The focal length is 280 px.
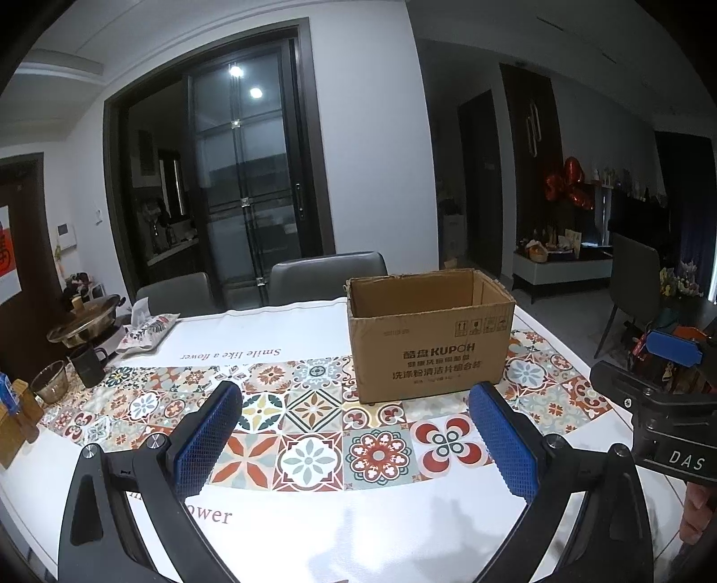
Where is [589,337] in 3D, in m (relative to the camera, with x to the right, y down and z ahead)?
(1.741, 0.243, 1.485)

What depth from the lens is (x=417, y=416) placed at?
0.364 metres

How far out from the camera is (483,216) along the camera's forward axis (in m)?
2.909

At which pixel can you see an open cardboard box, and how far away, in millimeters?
(429, 332), 341 millimeters

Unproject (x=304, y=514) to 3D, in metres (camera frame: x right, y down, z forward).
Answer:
(-0.056, 0.233, 0.238)

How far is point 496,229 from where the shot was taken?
8.749ft

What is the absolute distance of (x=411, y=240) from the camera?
149.9cm

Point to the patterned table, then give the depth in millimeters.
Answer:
(313, 403), 411 millimeters

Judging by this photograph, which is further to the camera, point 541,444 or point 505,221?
point 505,221

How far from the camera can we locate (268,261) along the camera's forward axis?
1.621 meters

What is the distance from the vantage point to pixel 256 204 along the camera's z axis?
4.828 feet

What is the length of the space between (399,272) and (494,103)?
217.9 centimetres

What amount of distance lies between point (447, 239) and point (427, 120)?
2.434 metres

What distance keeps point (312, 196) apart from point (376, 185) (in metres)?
0.354

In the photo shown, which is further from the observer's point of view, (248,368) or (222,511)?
(248,368)

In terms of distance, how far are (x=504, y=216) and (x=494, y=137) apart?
2.799 feet

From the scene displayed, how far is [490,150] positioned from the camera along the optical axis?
2.369 m

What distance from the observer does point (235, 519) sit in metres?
0.225
